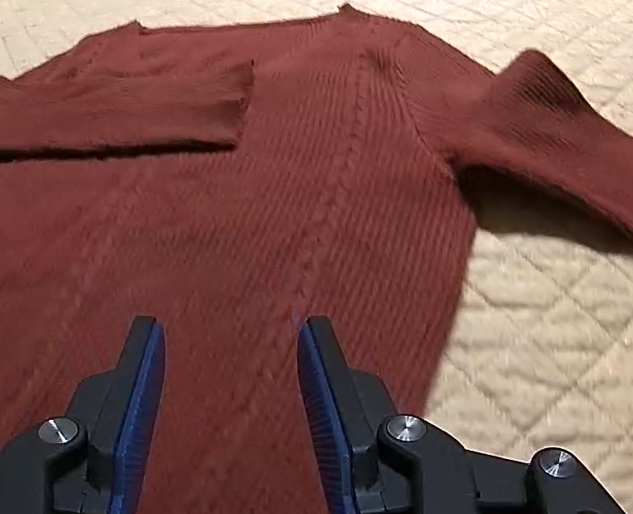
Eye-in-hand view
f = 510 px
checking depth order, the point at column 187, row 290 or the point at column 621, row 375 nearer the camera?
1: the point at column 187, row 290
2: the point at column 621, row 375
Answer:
2
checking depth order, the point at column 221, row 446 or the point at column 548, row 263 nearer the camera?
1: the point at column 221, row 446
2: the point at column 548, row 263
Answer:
1
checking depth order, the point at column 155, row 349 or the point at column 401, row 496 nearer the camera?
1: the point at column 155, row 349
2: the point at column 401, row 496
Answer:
2
